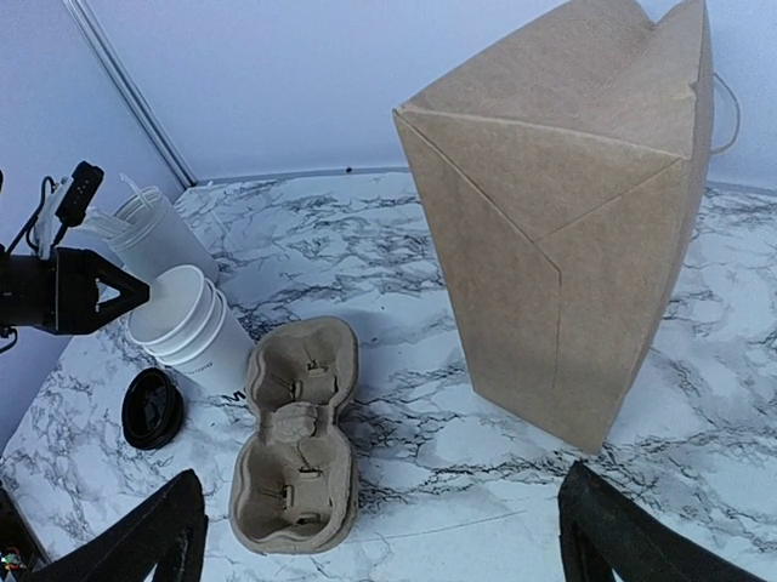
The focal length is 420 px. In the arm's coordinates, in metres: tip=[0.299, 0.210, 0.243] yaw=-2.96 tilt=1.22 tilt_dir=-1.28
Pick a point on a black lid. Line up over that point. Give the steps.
Black lid: at (152, 411)
Going straight down, the gripper lands at: (475, 564)
Error right in the image ≈ -0.342 m
Error up in the image ≈ 0.159 m
Image right, in the arm's axes = (cos(yaw), sin(yaw)) = (cos(-2.96), sin(-2.96)) = (-0.984, -0.181)
Image up, in the arm's axes = (-sin(yaw), cos(yaw)) = (0.181, -0.984)
Move = error right × image right + error up × image up = -0.342 × (-0.984, -0.181) + 0.159 × (0.181, -0.984) = (0.365, -0.095) m
Target = tip + move = (0.299, 0.210) + (0.365, -0.095) = (0.664, 0.115) m
Length of the move = √(0.365² + (-0.095)²) = 0.377 m
Lined up before moving (within 0.02 m)? 0.377 ≥ 0.02, so no
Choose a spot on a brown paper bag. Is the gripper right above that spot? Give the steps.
Brown paper bag: at (556, 150)
Going straight down, the gripper lands at: (475, 564)
Error right in the image ≈ 0.070 m
Error up in the image ≈ 0.096 m
Image right, in the arm's axes = (cos(yaw), sin(yaw)) = (cos(-2.96), sin(-2.96)) = (-0.984, -0.181)
Image up, in the arm's axes = (-sin(yaw), cos(yaw)) = (0.181, -0.984)
Move = error right × image right + error up × image up = 0.070 × (-0.984, -0.181) + 0.096 × (0.181, -0.984) = (-0.052, -0.107) m
Target = tip + move = (0.299, 0.210) + (-0.052, -0.107) = (0.247, 0.103) m
Length of the move = √((-0.052)² + (-0.107)²) = 0.119 m
Lined up (within 0.02 m)? 0.119 ≥ 0.02, so no
